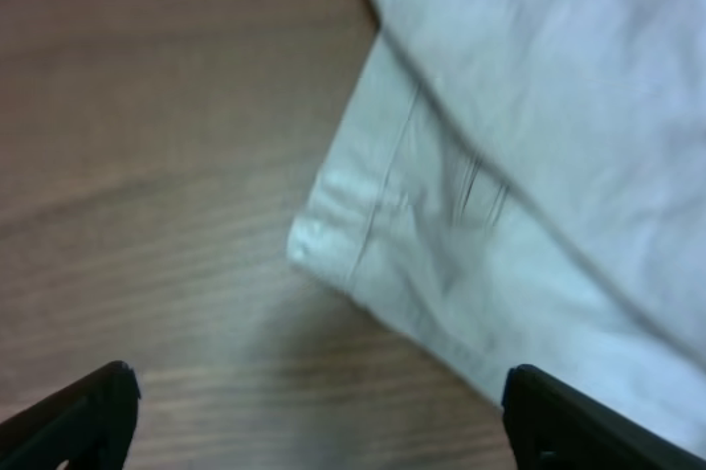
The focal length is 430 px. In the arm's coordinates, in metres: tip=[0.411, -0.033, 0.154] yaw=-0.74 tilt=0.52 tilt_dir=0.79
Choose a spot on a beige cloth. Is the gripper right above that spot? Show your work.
Beige cloth: pixel (522, 217)
Going straight down, the gripper lands at: (313, 312)
Gap right in the picture ≈ 0.094 m
Gap up in the picture ≈ 0.050 m
Picture right, in the arm's axes = (cos(yaw), sin(yaw)) = (cos(-0.74), sin(-0.74)) = (0.738, -0.674)
Picture up, in the arm's axes = (-sin(yaw), cos(yaw)) = (0.674, 0.738)
Move = gap right × picture right + gap up × picture up = 0.094 × (0.738, -0.674) + 0.050 × (0.674, 0.738) = (0.103, -0.026) m
New position = tip + move = (0.411, -0.033) + (0.103, -0.026) = (0.514, -0.059) m
Length of the move = √(0.103² + (-0.026)²) = 0.106 m
Lined up (within 0.02 m)? 0.106 ≥ 0.02, so no
